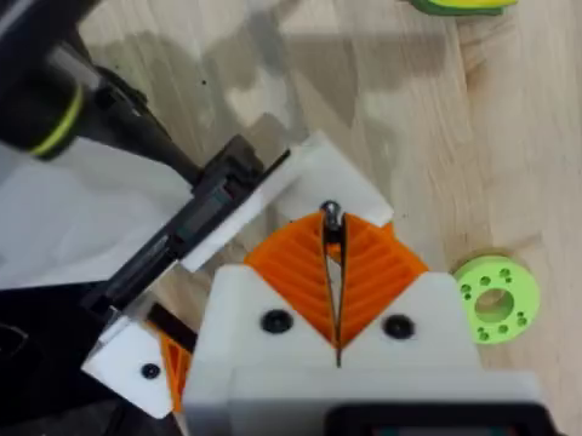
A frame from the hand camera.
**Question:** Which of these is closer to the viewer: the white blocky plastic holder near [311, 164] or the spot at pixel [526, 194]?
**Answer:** The white blocky plastic holder near [311, 164]

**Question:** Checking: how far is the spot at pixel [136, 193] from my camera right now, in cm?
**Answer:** 17.5 cm

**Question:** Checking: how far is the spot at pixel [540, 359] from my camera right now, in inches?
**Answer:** 17.5 in

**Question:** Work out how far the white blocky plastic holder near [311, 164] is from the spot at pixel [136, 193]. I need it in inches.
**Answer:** 2.9 in

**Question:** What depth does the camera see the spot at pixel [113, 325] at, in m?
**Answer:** 0.237 m

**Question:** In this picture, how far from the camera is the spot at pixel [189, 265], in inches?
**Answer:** 8.1 in

